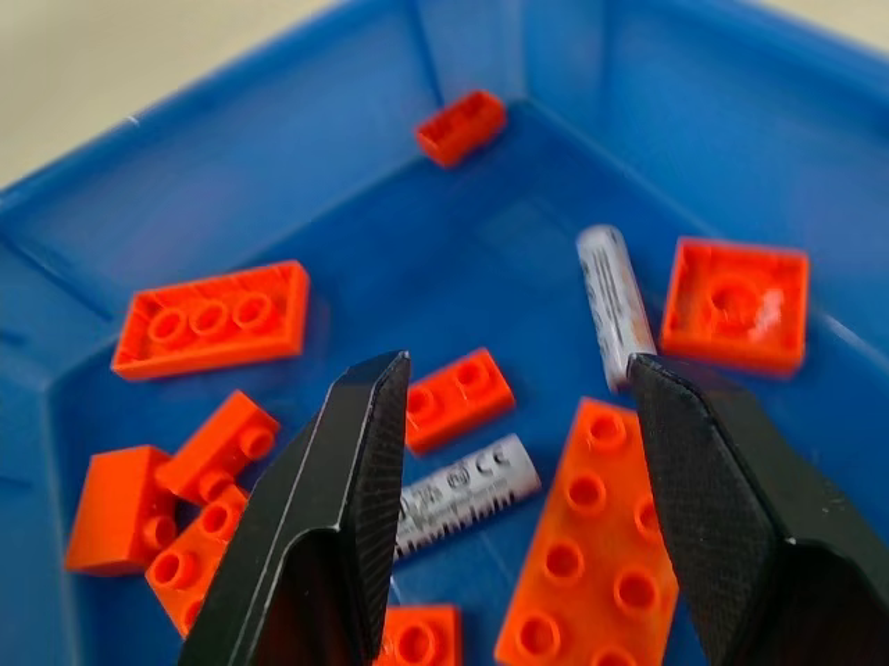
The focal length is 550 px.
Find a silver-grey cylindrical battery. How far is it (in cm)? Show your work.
Pixel: (613, 290)
Edges: (592, 311), (640, 301)
Apparent size = sqrt((640 - 592)^2 + (311 - 301)^2) = 49 px
True size: about 1.3 cm
Depth = focal length * true size / apparent size = 550 * 1.3 / 49 = 14.6 cm
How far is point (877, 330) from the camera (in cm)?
13.2
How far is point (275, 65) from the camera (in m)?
0.166
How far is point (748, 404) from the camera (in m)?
0.073
